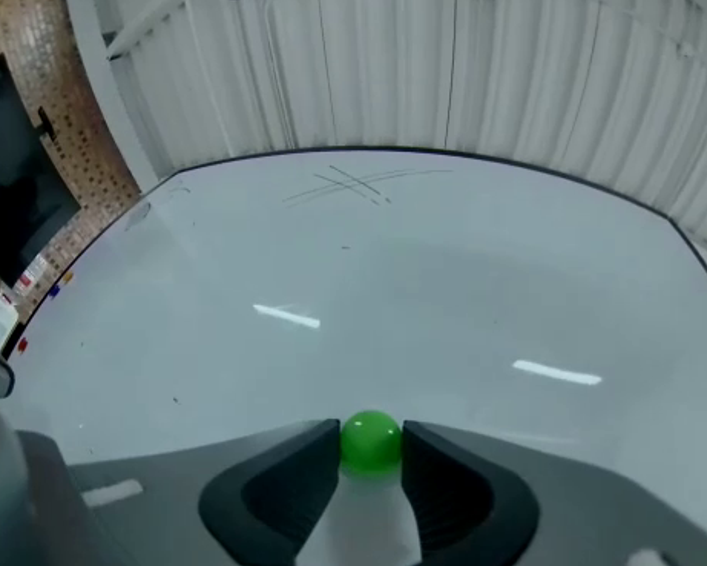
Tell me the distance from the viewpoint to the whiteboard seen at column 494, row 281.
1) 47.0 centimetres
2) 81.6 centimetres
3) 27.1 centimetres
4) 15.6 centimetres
4) 15.6 centimetres
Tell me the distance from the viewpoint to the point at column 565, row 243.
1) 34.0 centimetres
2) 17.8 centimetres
2) 17.8 centimetres
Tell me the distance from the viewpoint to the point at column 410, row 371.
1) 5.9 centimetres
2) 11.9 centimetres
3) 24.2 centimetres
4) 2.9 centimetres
2) 11.9 centimetres
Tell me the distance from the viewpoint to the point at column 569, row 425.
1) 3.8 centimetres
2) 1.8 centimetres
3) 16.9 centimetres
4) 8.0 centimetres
4) 8.0 centimetres
